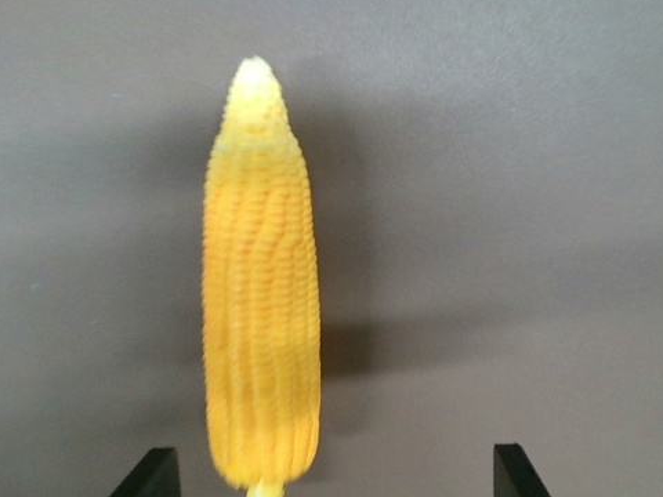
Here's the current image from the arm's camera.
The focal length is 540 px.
Operator: Find the depth of the point at (13, 459).
Options: 0.298 m | 0.189 m
Robot: 0.298 m
Operator: hey which is further back, the point at (181, 470) or the point at (187, 84)
Options: the point at (187, 84) | the point at (181, 470)
Robot: the point at (181, 470)
Operator: What's the z-distance of the point at (76, 112) from the camera?
Options: 0.063 m | 0.125 m | 0.246 m
Robot: 0.246 m
Operator: Is the point at (475, 378) farther from the camera than the point at (300, 31), or is it the other way around?
Options: the point at (475, 378) | the point at (300, 31)
Robot: the point at (475, 378)
Operator: what is distance of the point at (590, 478) to the camera
Options: 0.193 m | 0.274 m | 0.390 m | 0.136 m
Robot: 0.274 m
Operator: How much is the distance from the point at (181, 470) to the point at (76, 112)?
Options: 0.274 m | 0.189 m
Robot: 0.189 m
